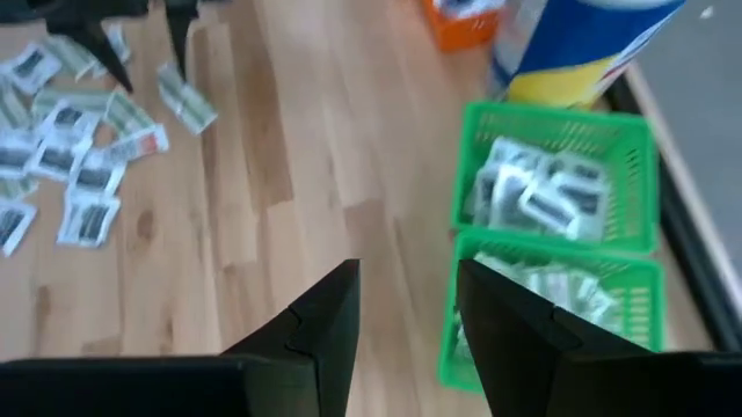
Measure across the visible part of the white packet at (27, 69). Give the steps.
Physical size ≈ 5.0 cm
Opposite edges: (14, 83), (46, 51)
Size in the image = sqrt((46 - 14)^2 + (83 - 51)^2) = 45 px
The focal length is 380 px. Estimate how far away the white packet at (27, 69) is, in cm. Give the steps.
Distance = focal length * physical size / size in the image = 380 * 5.0 / 45 = 42.2 cm
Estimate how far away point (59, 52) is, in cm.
43.0
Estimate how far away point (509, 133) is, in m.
0.34
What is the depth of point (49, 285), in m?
0.36
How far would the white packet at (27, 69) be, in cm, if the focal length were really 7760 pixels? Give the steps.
Distance = focal length * physical size / size in the image = 7760 * 5.0 / 45 = 862.2 cm
